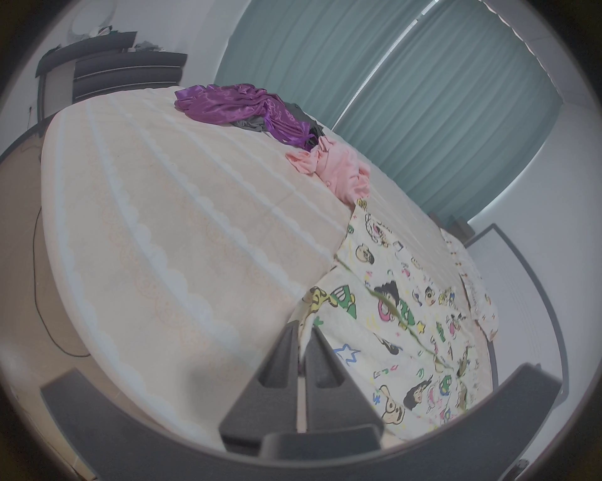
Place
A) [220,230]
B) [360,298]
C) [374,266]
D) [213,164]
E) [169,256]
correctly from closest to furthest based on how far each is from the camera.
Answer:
[169,256] < [220,230] < [360,298] < [213,164] < [374,266]

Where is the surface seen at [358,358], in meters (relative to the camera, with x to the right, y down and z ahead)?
(0.053, 0.106, 0.120)

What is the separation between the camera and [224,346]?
0.101 m

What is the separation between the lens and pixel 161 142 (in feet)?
0.616

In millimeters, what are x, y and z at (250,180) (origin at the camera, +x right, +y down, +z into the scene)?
(-77, -94, 239)

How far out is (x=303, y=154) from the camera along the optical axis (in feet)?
1.182

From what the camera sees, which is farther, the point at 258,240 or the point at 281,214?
the point at 281,214

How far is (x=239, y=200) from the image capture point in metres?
0.201

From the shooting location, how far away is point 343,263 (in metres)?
0.222

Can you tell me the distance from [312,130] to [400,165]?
1265 mm

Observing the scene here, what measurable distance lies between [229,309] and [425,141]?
1.758m

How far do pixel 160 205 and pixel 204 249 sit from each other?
0.074 m

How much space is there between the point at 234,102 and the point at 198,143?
0.183 metres

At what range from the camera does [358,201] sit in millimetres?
352

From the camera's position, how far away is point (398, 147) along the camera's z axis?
119.7cm

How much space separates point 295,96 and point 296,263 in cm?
178.6

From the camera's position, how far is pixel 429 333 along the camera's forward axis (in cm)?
23.0

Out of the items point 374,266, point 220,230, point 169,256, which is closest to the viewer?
point 169,256

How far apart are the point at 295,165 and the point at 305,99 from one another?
1.487m

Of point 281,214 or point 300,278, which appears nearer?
point 300,278

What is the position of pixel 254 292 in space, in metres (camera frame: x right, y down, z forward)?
(-0.041, 0.048, 0.141)

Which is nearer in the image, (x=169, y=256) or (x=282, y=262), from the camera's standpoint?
(x=169, y=256)

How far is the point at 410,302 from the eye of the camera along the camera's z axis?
25.5cm
